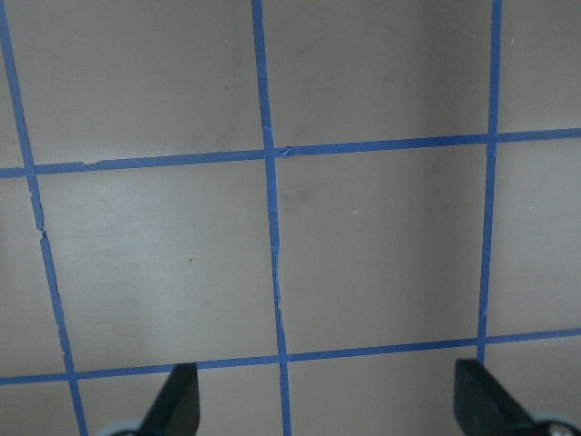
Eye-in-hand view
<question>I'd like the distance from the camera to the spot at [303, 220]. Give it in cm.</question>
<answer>approx. 45.5 cm</answer>
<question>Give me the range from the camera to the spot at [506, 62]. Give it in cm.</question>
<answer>approx. 42.7 cm</answer>
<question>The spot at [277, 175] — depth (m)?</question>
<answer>approx. 0.442 m</answer>
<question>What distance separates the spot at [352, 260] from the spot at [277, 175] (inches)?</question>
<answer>approx. 5.0 in</answer>
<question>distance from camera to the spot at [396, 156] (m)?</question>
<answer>approx. 0.444 m</answer>
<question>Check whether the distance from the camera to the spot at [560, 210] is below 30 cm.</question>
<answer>no</answer>
